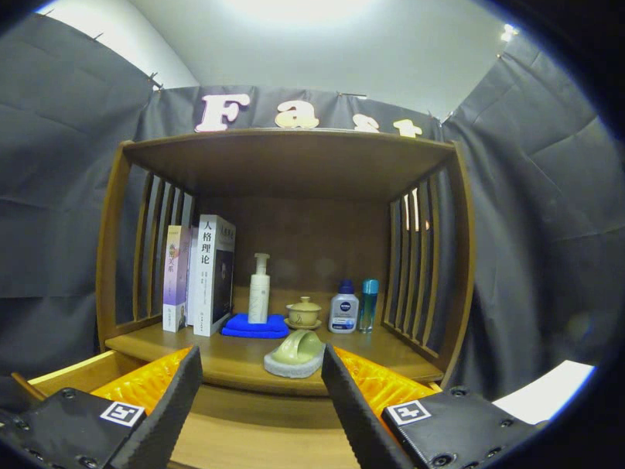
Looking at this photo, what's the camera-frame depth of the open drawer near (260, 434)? Roughly 9.7 in.
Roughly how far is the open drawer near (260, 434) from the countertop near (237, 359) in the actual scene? Roughly 5.8 in.
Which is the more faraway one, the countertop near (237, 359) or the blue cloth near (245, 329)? The blue cloth.
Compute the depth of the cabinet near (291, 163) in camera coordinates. Roughly 17.5 in.
